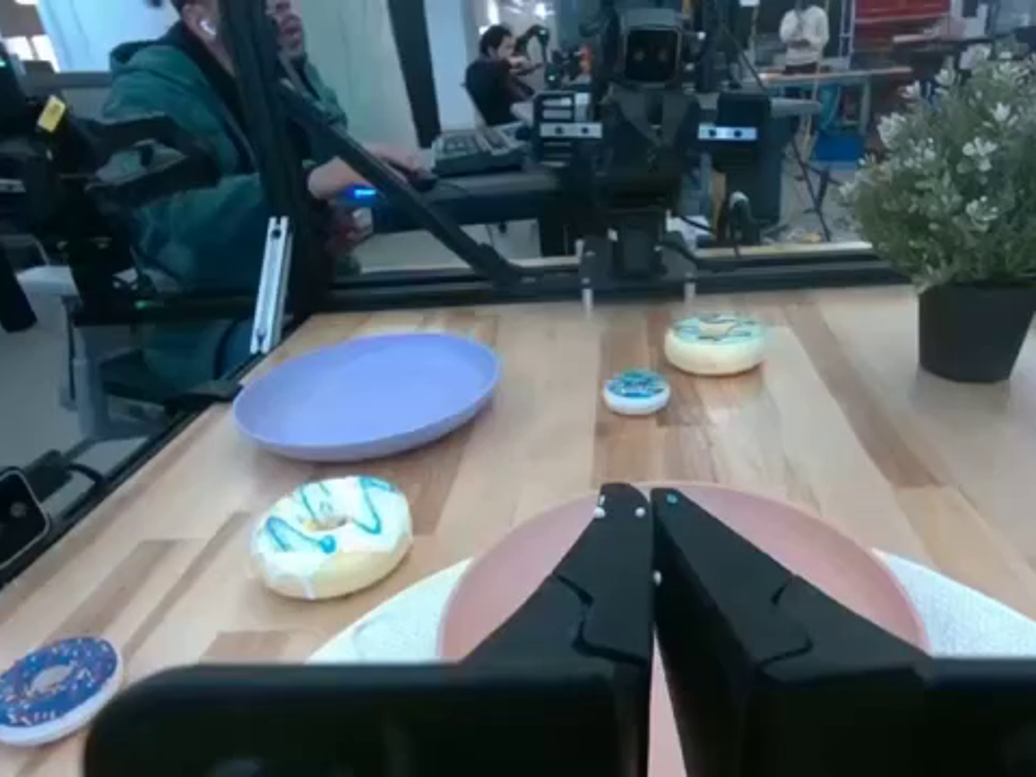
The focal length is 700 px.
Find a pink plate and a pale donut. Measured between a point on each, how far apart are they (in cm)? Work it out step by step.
Pink plate: pixel (782, 529), depth ≈ 34.6 cm
Pale donut: pixel (331, 538), depth ≈ 34.9 cm
Gap in the image plane ≈ 22.4 cm
Depth gap = 34.9 - 34.6 = 0.3 cm
Distance = √(gap in the image plane² + depth gap²) = √(22.4² + 0.3²) = 22.4 cm
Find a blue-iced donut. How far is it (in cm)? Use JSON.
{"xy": [48, 693], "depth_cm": 28.8}
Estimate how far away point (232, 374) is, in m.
0.630
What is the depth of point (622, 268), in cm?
73.5
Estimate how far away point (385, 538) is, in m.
0.355
